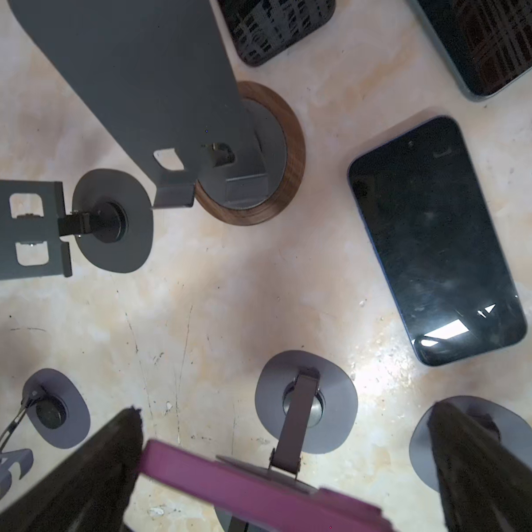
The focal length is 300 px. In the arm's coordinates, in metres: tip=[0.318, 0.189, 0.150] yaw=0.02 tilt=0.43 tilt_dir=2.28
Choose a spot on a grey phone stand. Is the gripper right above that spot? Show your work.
Grey phone stand: at (335, 391)
Where the gripper would land: (284, 430)
Error right in the picture ~ 0.003 m
Error up in the picture ~ -0.067 m (as if seen from straight overhead; perspective puts the point's pixel above the landing spot)
Picture right, in the arm's axes = (cos(yaw), sin(yaw)) = (cos(0.02), sin(0.02)) = (1.000, 0.020)
Picture up, in the arm's axes = (-sin(yaw), cos(yaw)) = (-0.020, 1.000)
Move = error right * picture right + error up * picture up = 0.003 * (1.000, 0.020) + (-0.067) * (-0.020, 1.000) = (0.004, -0.067) m
New position = tip + move = (0.318, 0.189) + (0.004, -0.067) = (0.322, 0.122) m
Length of the move = sqrt(0.004**2 + (-0.067)**2) = 0.067 m
Lined up (within 0.02 m)? 0.067 >= 0.02, so no
